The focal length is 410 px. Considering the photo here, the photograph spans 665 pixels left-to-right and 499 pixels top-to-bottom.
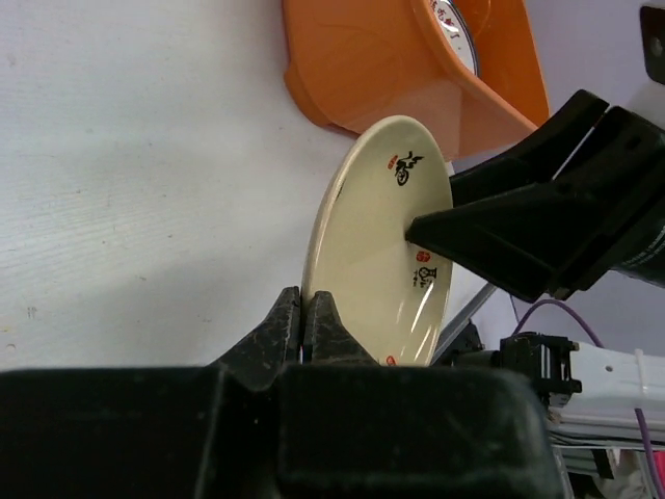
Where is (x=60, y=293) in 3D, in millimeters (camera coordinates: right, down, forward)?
(-156, 24, 239)

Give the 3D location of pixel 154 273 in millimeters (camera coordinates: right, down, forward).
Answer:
(-118, 14, 283)

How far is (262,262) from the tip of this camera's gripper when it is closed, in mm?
212

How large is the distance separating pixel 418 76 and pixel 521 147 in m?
0.146

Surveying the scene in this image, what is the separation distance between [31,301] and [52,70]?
14.8cm

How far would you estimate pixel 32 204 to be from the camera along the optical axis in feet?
0.778

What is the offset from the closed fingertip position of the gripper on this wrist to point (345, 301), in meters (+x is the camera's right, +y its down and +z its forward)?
(0.015, 0.006, 0.045)

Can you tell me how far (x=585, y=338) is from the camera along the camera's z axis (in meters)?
0.715

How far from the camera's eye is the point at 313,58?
0.389m

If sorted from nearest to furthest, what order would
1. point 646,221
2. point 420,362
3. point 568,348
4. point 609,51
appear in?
1. point 646,221
2. point 420,362
3. point 568,348
4. point 609,51

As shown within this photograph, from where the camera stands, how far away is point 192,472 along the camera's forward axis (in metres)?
0.034

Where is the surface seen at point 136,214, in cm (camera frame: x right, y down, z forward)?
(-13.0, -2.7, 28.2)

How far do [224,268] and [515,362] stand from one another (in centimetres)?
36.0

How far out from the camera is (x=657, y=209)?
18.7 centimetres

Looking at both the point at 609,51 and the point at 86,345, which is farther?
the point at 609,51

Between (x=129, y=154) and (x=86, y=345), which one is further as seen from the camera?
(x=129, y=154)

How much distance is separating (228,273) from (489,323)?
0.519 metres

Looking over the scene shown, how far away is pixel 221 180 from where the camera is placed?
0.341 metres

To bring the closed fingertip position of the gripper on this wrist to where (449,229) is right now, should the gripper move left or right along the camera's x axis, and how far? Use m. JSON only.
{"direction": "right", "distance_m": 0.073}

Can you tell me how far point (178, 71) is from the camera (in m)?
0.328

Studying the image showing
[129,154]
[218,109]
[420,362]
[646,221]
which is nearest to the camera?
[646,221]

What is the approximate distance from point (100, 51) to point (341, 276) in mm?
244

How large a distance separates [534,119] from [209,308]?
0.521 m

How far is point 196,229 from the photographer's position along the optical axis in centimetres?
31.5

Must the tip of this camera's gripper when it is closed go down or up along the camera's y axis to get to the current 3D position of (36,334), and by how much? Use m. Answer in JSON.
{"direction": "down", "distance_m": 0.029}

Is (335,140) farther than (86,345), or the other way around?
(335,140)

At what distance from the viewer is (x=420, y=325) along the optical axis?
0.243 metres
